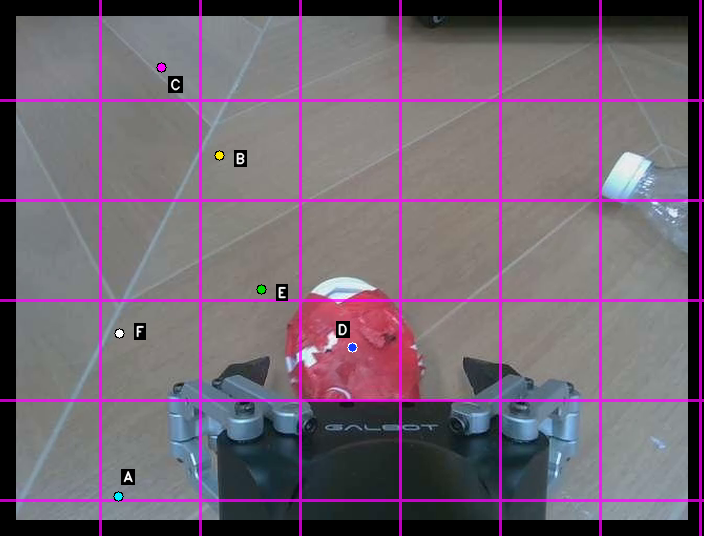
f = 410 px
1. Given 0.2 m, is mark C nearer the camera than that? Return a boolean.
false
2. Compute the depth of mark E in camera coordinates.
0.275 m
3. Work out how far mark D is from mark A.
0.139 m
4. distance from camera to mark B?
0.362 m
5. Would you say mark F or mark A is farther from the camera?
mark F
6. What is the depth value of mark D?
0.207 m
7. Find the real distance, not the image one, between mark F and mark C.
0.342 m
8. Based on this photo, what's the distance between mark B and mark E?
0.154 m
